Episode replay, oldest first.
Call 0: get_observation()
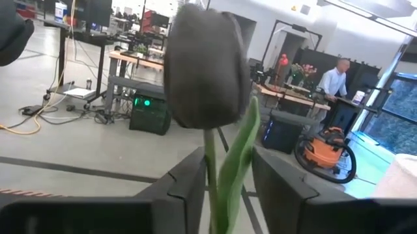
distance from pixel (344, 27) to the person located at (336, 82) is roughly 1.23 metres
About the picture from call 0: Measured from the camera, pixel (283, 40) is 3.63 metres away.
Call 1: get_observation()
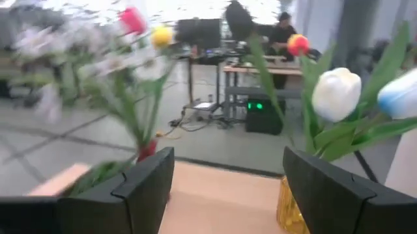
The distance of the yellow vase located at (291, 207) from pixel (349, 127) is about 0.16 metres.
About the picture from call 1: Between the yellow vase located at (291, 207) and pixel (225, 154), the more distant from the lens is pixel (225, 154).
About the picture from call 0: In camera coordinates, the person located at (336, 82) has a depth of 3.34 metres.
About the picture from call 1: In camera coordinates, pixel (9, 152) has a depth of 2.44 metres.
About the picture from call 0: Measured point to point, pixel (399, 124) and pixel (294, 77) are 2.62 metres apart.
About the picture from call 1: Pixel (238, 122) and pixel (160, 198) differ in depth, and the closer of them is pixel (160, 198).
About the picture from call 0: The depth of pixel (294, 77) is 3.33 metres.
